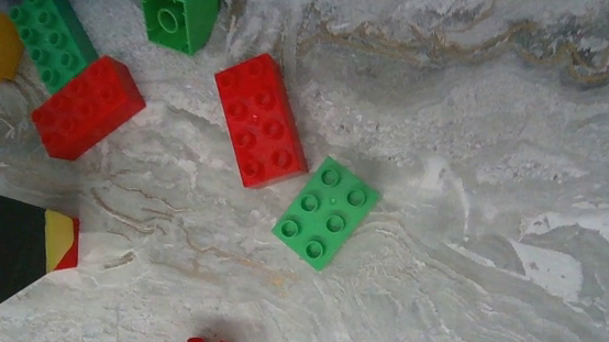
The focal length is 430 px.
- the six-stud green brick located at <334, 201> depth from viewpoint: 20.9 cm
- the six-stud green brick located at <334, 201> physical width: 3.1 cm
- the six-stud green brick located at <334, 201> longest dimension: 4.7 cm
